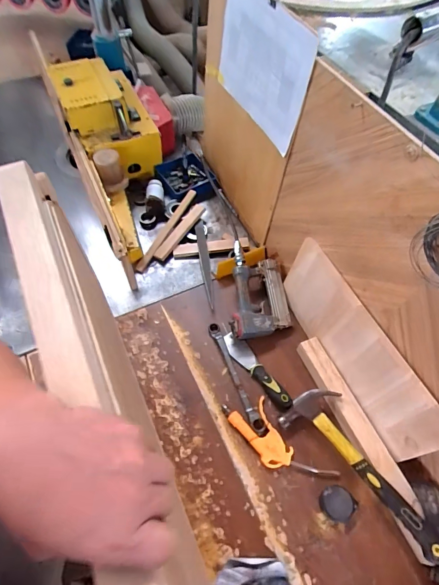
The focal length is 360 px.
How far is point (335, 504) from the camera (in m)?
0.64
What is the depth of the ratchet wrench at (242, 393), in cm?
77.5
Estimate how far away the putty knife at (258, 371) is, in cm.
76.6
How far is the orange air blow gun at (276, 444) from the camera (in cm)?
71.2
